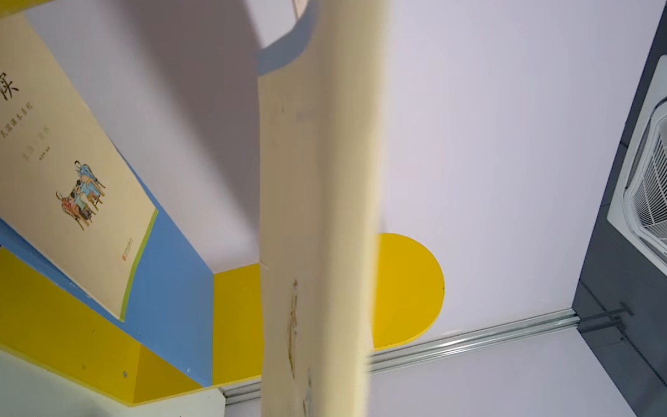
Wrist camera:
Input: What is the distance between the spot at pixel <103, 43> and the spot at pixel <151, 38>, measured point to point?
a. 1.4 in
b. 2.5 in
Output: b.
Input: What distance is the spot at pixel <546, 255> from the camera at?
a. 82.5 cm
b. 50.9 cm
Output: a.
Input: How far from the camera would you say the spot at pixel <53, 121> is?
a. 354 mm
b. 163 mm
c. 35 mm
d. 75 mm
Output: a.
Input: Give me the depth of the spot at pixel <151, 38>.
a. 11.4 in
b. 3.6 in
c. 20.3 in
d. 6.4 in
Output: c.
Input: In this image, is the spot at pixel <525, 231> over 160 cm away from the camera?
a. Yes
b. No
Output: b.
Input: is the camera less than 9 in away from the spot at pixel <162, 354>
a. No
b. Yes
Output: a.
